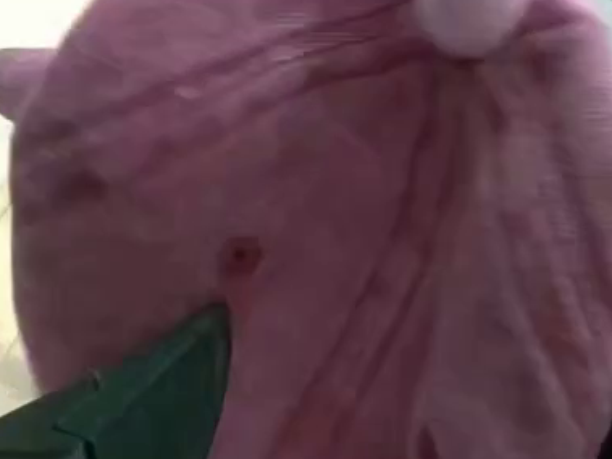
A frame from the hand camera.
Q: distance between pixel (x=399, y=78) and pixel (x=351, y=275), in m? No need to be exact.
about 0.04 m
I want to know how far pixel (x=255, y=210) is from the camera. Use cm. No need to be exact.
about 10 cm
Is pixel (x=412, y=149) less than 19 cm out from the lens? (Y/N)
Y
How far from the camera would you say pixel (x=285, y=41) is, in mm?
about 105 mm
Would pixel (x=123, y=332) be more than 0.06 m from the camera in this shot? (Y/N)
Y
